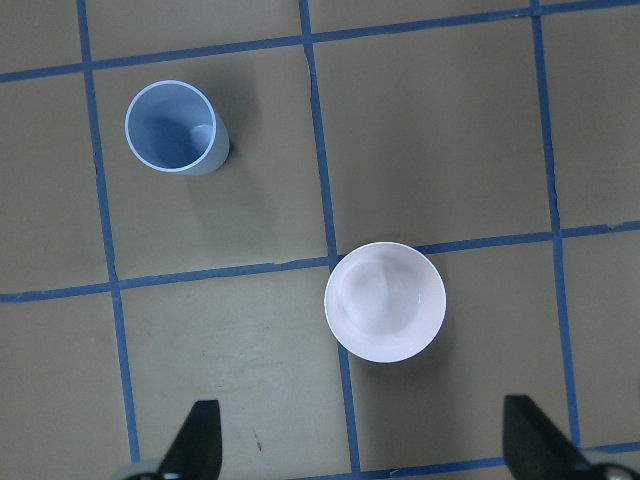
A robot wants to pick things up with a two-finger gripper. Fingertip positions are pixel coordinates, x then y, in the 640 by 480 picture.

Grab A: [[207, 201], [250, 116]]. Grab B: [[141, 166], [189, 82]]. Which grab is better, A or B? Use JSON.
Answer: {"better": "B", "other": "misses"}

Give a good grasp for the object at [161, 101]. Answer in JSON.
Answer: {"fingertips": [[152, 172], [203, 90]]}

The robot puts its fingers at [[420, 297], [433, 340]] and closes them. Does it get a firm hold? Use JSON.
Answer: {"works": false, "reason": "slips"}

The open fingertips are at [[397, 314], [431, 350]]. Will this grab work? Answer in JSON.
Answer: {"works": true}

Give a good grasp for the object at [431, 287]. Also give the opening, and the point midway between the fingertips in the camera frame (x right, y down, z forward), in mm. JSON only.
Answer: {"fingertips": [[395, 311], [435, 351]], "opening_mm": 60, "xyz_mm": [98, 95, 489]}

